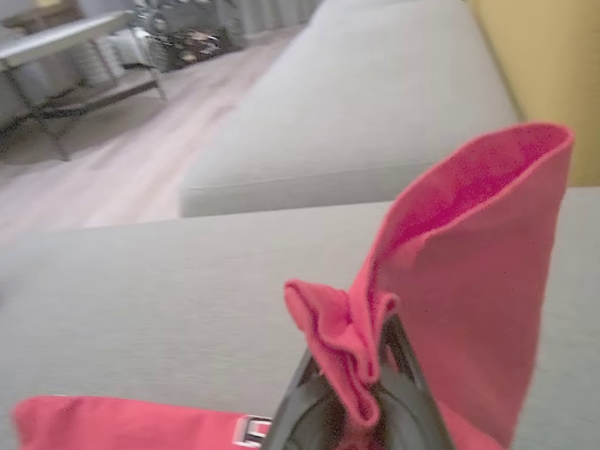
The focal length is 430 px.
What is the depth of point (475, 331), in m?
0.134
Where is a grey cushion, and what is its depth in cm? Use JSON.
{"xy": [346, 120], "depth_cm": 69.0}
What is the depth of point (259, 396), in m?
0.290
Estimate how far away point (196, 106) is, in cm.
221.2
